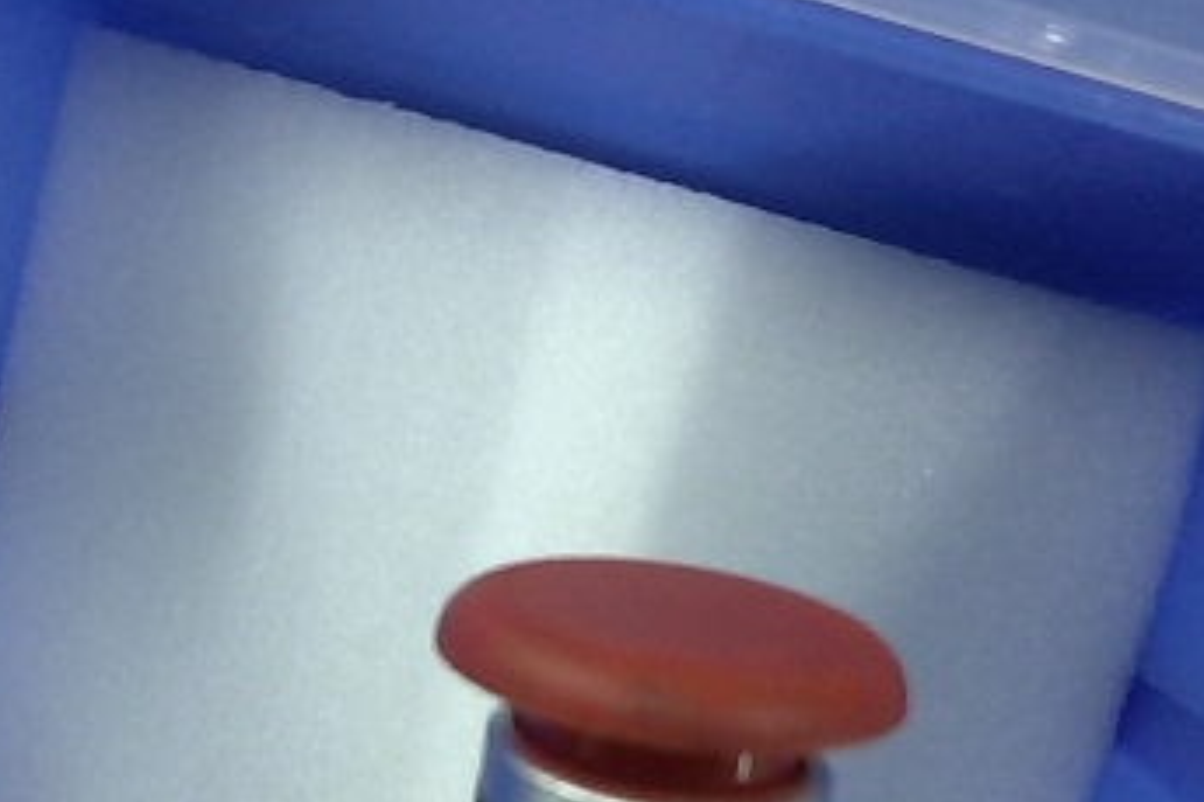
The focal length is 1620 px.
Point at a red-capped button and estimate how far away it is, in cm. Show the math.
Pixel: (663, 681)
Edges: (440, 639), (894, 724)
Apparent span = sqrt((894 - 440)^2 + (724 - 639)^2) = 462 px
True span ≈ 3.8 cm
Distance from the camera = focal length * true span / apparent span = 1620 * 3.8 / 462 = 13.3 cm
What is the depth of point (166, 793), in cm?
24.5
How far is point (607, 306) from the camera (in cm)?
23.5
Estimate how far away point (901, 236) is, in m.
0.23
